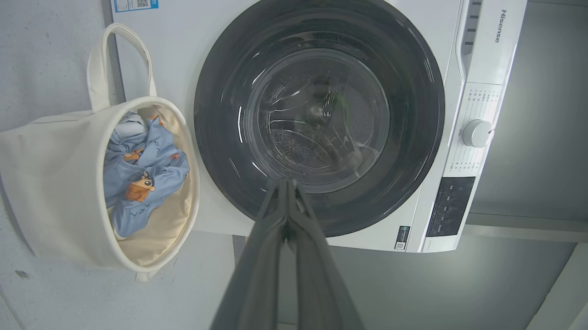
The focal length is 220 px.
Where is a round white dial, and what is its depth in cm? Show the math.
Pixel: (476, 134)
Endpoints: (463, 129), (492, 137)
Span in the image = sqrt((492 - 463)**2 + (137 - 129)**2) = 30 px
Physical span ~ 5.8 cm
Depth = focal length * physical span / span in the image = 220 * 5.8 / 30 = 42.5 cm
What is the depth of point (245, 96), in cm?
48.4
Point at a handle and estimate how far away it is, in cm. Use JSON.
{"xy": [98, 86], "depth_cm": 30.6}
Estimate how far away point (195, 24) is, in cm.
45.8
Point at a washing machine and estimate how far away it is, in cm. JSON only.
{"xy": [336, 94], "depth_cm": 49.4}
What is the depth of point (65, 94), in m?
0.42
